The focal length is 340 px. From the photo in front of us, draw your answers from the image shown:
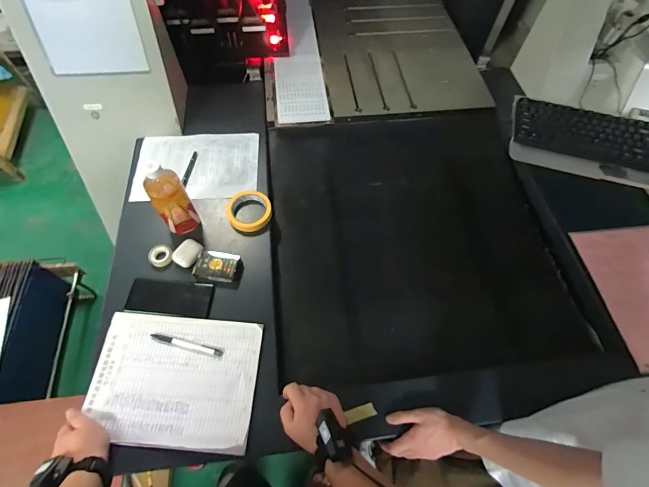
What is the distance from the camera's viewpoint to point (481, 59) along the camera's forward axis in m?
1.068

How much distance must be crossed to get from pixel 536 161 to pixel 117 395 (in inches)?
36.86

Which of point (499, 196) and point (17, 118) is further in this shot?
point (17, 118)

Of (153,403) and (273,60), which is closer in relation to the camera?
(153,403)

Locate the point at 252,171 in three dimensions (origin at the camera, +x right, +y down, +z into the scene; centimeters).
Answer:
(-17.7, -17.7, 83.8)

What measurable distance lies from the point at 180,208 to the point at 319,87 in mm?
560

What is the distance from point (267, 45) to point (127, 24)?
373 mm

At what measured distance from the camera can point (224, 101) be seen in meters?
0.939

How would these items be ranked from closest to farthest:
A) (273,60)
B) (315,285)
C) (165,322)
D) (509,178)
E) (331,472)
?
(331,472), (165,322), (315,285), (509,178), (273,60)

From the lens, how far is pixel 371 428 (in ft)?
1.906

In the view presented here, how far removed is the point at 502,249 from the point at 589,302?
0.221 m

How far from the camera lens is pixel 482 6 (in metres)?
1.194

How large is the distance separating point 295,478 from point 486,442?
952mm

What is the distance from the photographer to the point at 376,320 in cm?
68.9

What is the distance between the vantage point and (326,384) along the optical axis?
658 millimetres

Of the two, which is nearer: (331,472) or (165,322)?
(331,472)

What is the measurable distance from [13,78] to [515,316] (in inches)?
103.86

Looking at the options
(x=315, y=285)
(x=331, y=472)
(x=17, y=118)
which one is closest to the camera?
(x=331, y=472)

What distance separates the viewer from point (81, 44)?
79.0cm

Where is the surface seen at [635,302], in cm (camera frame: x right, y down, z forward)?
(62.4, 11.8, 68.1)

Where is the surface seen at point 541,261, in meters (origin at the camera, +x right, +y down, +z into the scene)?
(0.521, 0.043, 0.813)

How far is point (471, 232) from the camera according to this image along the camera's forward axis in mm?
928

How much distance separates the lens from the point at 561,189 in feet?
2.559
